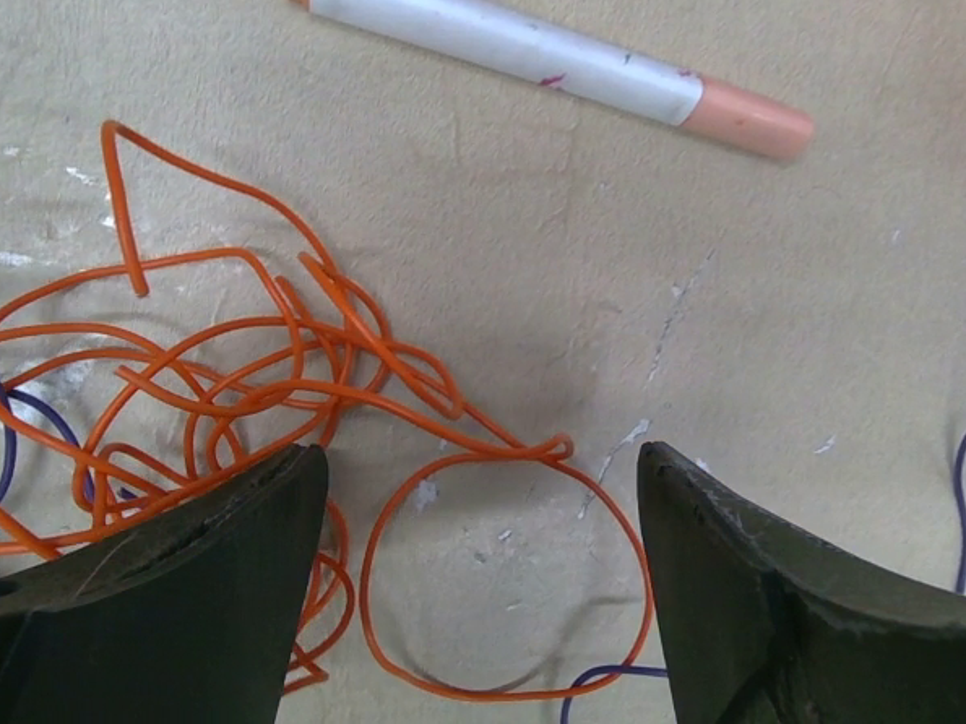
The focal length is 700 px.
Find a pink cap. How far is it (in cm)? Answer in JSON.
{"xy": [736, 116], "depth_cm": 16.0}
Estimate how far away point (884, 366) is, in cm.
19.0
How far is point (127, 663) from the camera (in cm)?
7.2
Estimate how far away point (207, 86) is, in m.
0.145
